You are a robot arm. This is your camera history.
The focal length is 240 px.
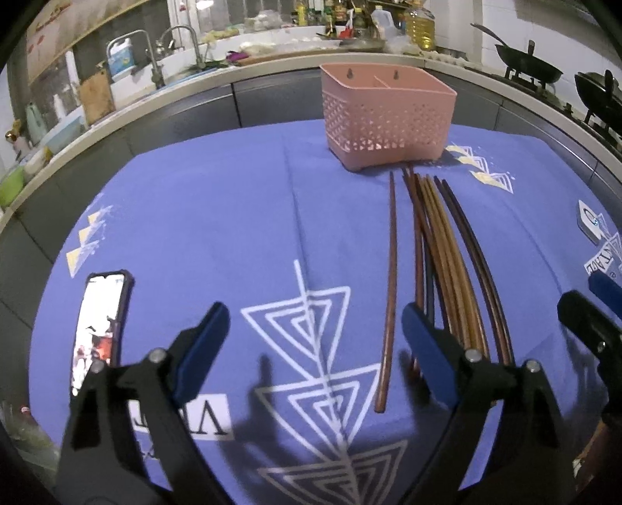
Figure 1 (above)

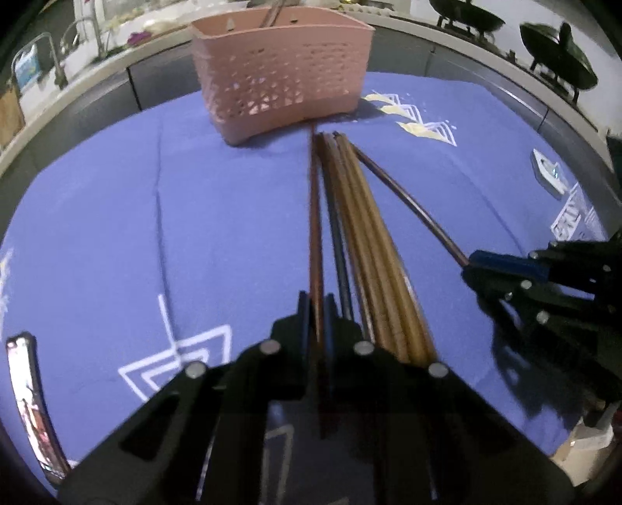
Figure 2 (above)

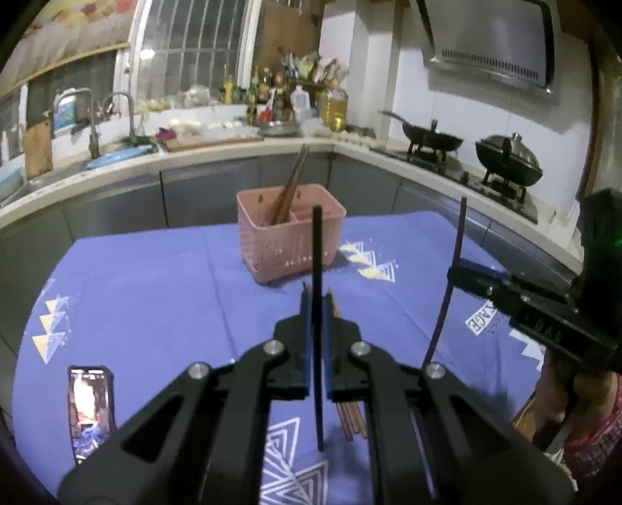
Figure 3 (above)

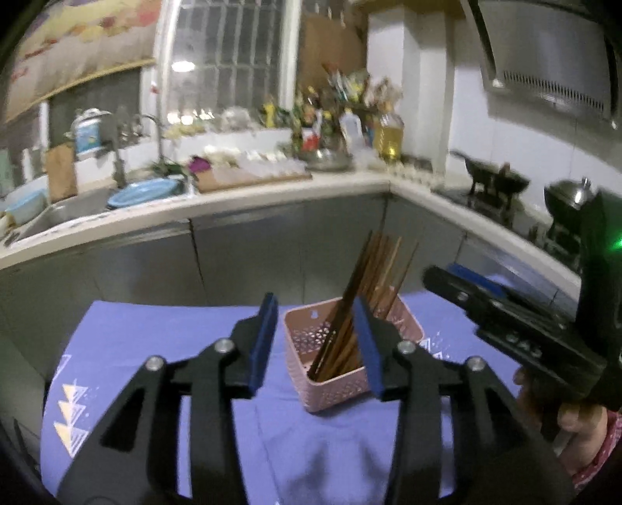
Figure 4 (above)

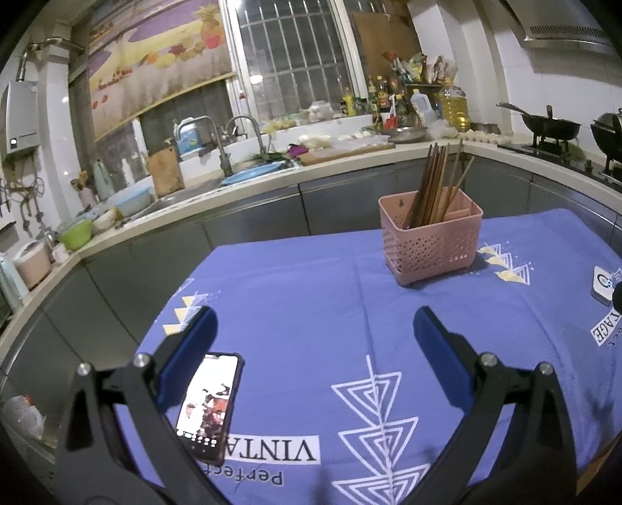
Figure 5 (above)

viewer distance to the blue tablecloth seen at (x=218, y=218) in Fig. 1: 24 cm
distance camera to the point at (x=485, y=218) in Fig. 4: 64 cm
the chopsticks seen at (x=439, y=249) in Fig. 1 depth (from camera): 19 cm
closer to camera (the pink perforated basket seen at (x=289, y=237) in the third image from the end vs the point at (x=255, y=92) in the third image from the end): The pink perforated basket seen at (x=289, y=237) in the third image from the end
